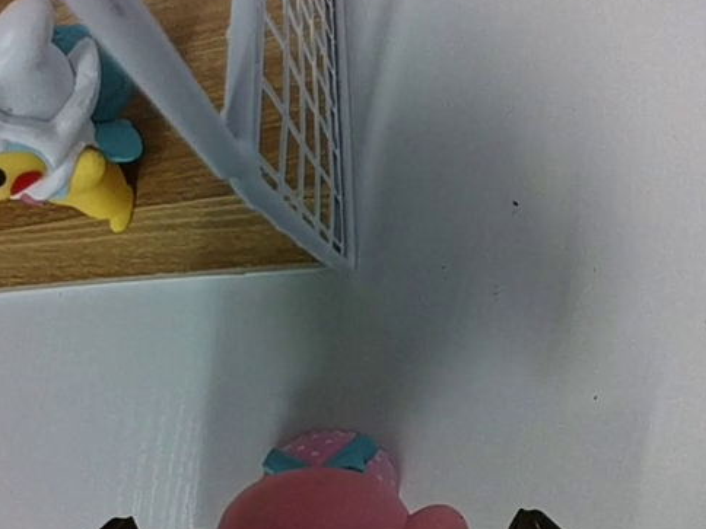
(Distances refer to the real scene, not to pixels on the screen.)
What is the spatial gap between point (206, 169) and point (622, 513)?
5.95 inches

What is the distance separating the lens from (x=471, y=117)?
138 millimetres

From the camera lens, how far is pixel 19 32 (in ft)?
0.253

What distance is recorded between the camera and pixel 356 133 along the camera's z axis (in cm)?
14.2

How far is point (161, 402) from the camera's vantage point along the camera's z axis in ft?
0.449

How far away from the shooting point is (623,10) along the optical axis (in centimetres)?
13.7

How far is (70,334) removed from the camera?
14.5cm

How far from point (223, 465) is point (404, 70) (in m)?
0.127

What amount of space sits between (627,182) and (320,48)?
9.4 cm

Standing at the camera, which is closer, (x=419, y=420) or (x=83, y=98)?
(x=83, y=98)

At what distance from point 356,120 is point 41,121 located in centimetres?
8.6

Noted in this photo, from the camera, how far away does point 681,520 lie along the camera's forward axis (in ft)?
0.361

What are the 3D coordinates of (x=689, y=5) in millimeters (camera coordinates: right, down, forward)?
(119, -93, 135)

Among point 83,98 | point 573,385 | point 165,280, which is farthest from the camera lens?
point 165,280

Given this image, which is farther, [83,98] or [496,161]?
[496,161]

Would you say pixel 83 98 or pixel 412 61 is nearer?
pixel 83 98

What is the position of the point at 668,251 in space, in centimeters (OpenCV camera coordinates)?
(9.0, -0.5, 12.4)

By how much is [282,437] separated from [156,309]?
0.175ft

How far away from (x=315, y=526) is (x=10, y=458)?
0.440 feet

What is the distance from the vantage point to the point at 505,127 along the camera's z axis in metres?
0.136

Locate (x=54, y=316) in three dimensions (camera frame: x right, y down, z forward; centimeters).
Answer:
(-10.0, 1.7, 14.7)

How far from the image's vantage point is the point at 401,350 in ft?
0.427

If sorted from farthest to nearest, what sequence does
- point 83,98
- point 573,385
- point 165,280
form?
point 165,280 → point 573,385 → point 83,98
